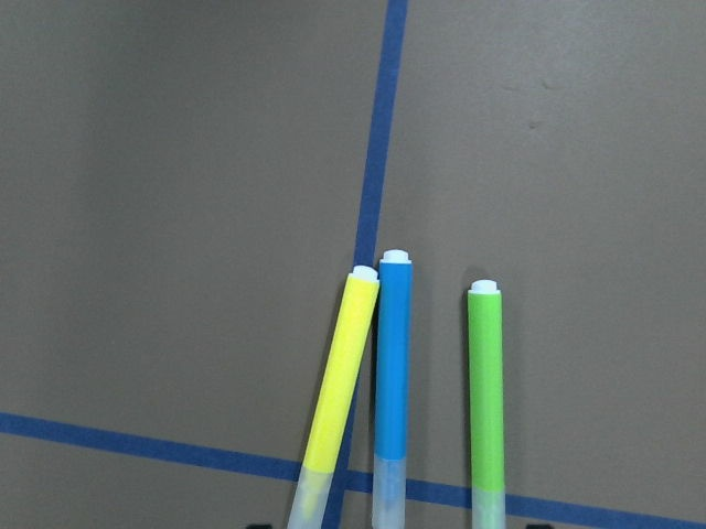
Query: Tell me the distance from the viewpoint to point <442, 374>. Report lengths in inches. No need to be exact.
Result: 10 in
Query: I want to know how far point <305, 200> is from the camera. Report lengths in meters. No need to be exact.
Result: 0.24 m
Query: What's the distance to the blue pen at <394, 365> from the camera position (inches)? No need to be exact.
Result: 9 in
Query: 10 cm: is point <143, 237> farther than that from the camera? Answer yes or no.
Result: Yes
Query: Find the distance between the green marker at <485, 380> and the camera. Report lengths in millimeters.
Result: 227 mm
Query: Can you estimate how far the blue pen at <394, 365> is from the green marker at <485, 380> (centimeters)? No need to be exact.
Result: 4 cm
